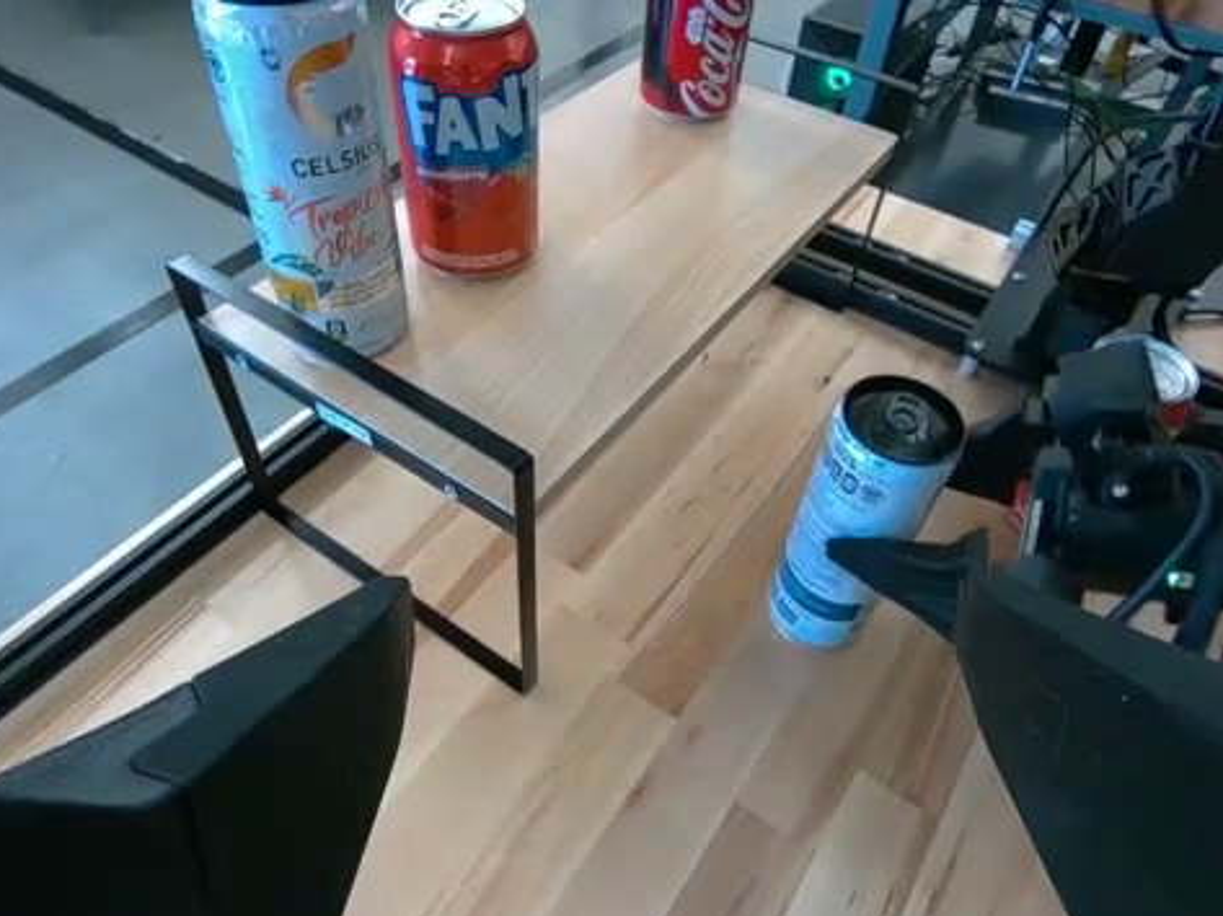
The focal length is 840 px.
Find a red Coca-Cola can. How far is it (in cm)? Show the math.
Location: (699, 91)
Endpoints: (642, 60), (743, 60)
Size in the image = 743 − 642 = 101 px
True size ≈ 6.4 cm
Distance from the camera = focal length × true size / size in the image = 840 × 6.4 / 101 = 53.2 cm
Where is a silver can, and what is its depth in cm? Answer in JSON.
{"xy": [290, 65], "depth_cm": 27.9}
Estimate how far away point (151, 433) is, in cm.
173.3
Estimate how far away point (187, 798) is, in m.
0.061
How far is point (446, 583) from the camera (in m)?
0.482
